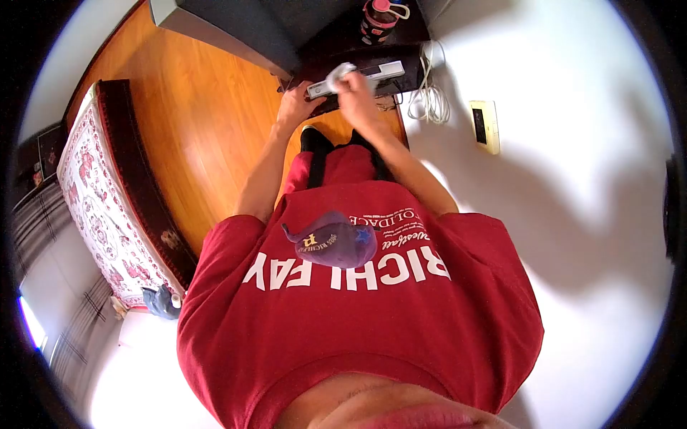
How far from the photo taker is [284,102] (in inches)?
18.15

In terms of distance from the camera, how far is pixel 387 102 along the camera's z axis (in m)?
1.153

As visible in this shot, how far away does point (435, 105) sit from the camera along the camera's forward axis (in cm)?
68.0

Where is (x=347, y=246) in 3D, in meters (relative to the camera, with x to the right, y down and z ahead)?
(0.004, 0.045, 0.275)

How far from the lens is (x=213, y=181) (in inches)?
51.44

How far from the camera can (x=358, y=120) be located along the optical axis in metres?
0.438

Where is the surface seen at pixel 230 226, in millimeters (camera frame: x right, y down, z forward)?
(-181, 25, 317)

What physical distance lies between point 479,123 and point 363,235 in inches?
16.85

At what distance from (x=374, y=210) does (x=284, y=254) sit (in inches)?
6.16

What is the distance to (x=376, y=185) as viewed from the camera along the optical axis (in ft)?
1.365

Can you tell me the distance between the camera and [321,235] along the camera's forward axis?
27.9 centimetres

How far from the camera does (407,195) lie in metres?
0.391

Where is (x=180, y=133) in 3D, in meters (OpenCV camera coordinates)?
(-1.154, -0.543, 1.153)

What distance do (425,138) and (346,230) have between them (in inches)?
30.25

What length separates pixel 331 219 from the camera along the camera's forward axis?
313mm

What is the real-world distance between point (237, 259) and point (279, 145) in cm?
27.6
